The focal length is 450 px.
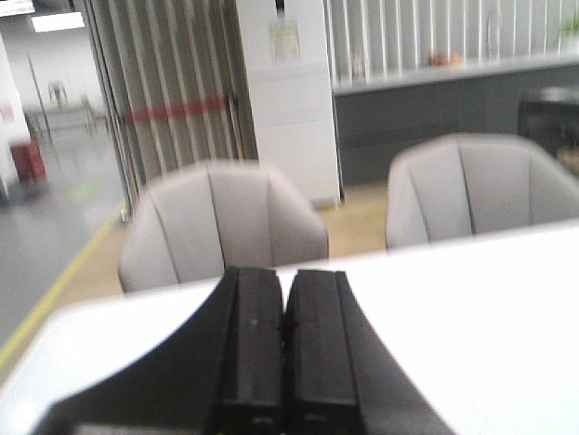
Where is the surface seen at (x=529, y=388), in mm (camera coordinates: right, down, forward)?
(281, 201, 549)

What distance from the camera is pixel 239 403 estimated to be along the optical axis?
7.3 centimetres

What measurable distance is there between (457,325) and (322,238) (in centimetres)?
45.4

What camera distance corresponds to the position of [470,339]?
2.119ft

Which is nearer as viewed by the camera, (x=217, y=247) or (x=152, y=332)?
(x=152, y=332)

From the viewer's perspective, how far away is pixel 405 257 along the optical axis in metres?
0.900

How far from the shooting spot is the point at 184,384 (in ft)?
0.234

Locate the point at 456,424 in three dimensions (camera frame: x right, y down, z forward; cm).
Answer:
(18.2, 22.5, 51.2)

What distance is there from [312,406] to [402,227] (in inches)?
38.92

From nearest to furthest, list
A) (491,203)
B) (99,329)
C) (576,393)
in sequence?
(576,393) → (99,329) → (491,203)

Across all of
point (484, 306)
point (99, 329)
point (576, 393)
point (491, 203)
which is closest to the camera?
point (576, 393)

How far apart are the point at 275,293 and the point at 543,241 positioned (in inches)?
37.12

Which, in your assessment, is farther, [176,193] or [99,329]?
[176,193]

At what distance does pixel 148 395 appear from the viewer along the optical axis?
2.68 inches

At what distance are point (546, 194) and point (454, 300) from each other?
0.489 metres

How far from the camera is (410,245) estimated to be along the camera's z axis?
1035mm

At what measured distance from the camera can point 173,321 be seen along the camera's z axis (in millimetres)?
784

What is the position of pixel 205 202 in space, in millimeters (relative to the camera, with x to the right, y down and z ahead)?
(-213, -39, 1157)

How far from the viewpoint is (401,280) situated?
0.821 metres

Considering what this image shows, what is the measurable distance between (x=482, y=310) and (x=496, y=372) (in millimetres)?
141

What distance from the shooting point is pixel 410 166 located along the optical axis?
110.5 centimetres

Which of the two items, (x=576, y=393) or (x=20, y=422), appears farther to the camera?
(x=20, y=422)

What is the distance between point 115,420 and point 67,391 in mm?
686
